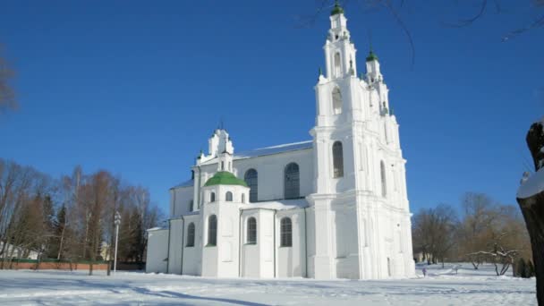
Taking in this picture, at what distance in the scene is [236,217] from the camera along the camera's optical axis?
3972 centimetres

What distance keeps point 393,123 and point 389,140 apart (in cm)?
259

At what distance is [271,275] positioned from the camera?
38.2 metres

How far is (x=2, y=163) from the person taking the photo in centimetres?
5116

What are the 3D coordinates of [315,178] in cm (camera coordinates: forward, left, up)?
(3909, -389, -228)

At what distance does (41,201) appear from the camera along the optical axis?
55.4 m

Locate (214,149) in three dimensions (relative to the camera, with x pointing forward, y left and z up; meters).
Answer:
(52.06, 6.88, 0.37)

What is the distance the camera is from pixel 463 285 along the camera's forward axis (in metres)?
23.9

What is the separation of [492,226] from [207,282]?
142 ft

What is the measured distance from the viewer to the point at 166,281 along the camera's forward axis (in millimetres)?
25281

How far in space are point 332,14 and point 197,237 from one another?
25.4 meters

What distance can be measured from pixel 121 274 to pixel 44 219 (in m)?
23.1

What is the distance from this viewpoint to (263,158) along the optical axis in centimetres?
4512

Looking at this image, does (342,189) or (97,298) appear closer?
(97,298)

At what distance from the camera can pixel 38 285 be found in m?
19.5

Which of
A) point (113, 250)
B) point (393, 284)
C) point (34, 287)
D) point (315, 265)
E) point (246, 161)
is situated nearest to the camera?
point (34, 287)

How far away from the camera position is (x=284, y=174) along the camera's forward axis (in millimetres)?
43688

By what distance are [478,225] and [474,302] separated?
58374mm

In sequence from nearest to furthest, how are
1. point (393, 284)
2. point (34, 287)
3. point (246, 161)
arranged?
1. point (34, 287)
2. point (393, 284)
3. point (246, 161)

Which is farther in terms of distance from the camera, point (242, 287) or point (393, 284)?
point (393, 284)

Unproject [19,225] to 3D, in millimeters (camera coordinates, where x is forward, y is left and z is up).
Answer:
(50875, 29458, -8394)

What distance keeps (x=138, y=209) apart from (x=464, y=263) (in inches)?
2196

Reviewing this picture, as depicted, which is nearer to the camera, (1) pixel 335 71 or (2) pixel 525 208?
(2) pixel 525 208
